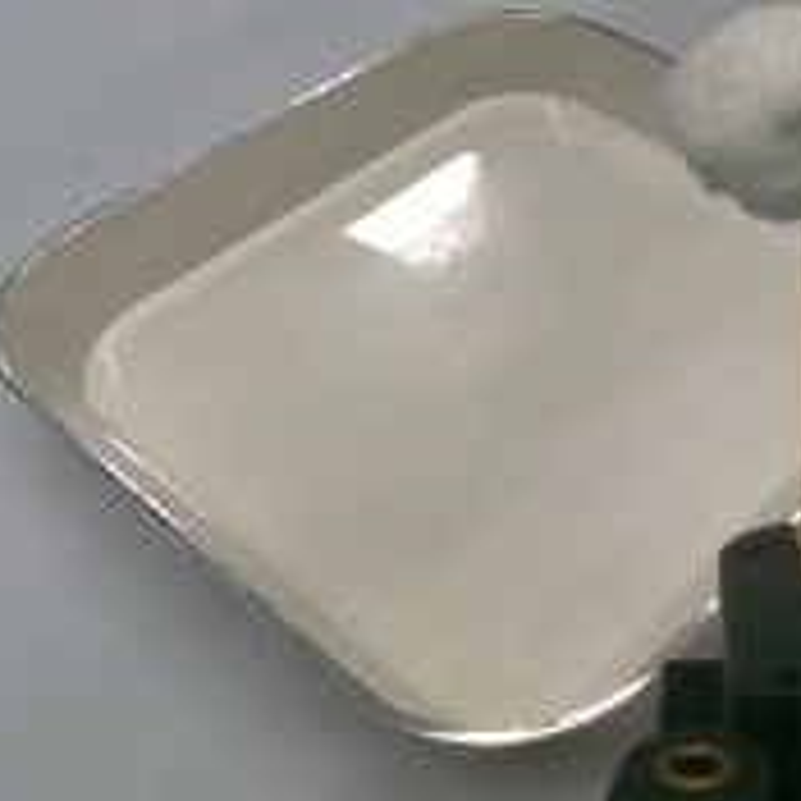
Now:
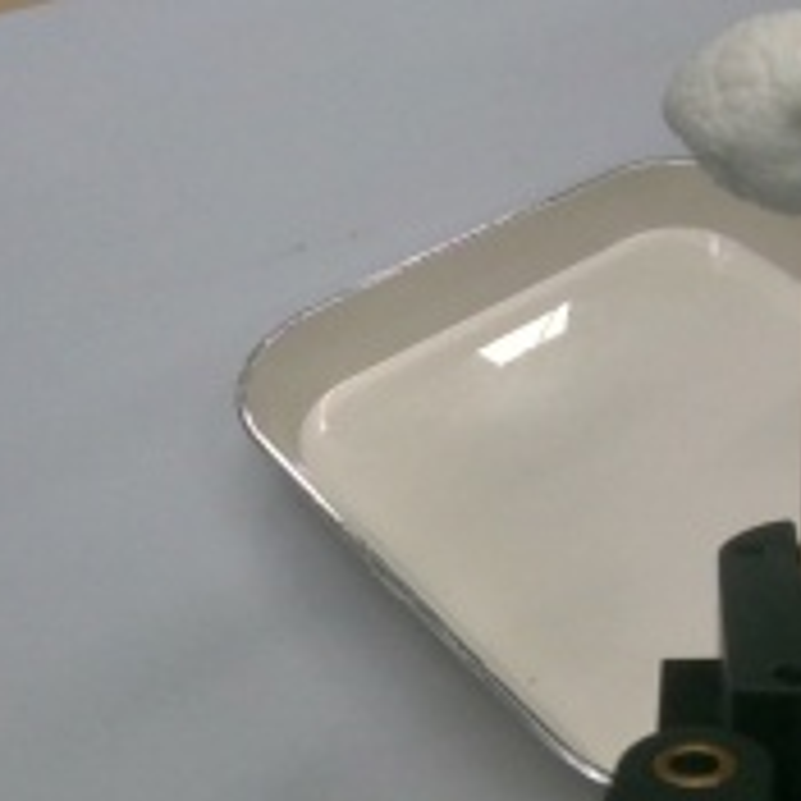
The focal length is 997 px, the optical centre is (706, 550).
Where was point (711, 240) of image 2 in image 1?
[549, 103]
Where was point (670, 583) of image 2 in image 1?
[511, 496]
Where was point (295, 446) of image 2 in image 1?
[74, 391]
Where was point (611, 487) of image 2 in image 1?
[441, 395]
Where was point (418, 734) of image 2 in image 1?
[230, 697]
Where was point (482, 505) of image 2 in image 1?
[295, 431]
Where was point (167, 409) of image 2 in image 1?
out of view
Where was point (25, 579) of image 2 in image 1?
out of view
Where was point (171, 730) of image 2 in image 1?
out of view
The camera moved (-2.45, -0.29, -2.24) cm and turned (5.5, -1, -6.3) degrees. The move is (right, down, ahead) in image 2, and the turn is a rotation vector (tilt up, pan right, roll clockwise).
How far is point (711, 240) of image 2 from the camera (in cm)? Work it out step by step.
Same point in image 1: (549, 103)
Lens distortion: small
Without the rotation = (549, 103) rotated by (-5.5, 1, 6.3) degrees = (615, 201)
Shift in x = 615 - 711 = -96 px
Pixels from centre = 615 - 706 = -91 px
Depth = (focal length * move right - pixels from centre * move ahead) / shift = (997 * (-2.45) - (-91) * (-2.24)) / (-96) = (-2442.65 - 203.84) / (-96) = -2646.49 / (-96) = 27.6 cm
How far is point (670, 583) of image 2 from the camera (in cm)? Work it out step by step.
Same point in image 1: (511, 496)
Lens distortion: small
Without the rotation = (511, 496) rotated by (-5.5, 1, 6.3) degrees = (531, 572)
Shift in x = 531 - 670 = -139 px
Pixels from centre = 531 - 706 = -175 px
Depth = (focal length * move right - pixels from centre * move ahead) / shift = (997 * (-2.45) - (-175) * (-2.24)) / (-139) = (-2442.65 - 392) / (-139) = -2834.65 / (-139) = 20.4 cm
